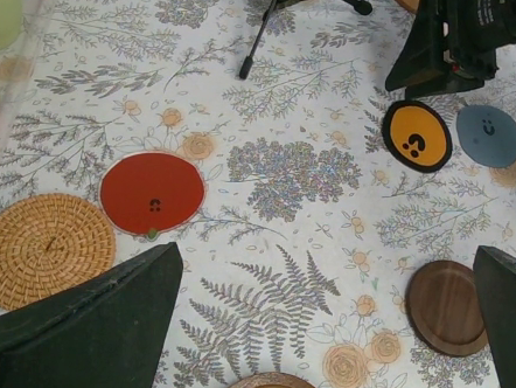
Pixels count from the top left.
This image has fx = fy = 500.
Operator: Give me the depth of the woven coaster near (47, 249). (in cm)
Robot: 39.0 centimetres
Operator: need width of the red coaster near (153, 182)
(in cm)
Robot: 8.4 centimetres
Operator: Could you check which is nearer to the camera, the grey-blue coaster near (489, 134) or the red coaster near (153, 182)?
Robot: the red coaster
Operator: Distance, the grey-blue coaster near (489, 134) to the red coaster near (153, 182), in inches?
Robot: 14.6 inches
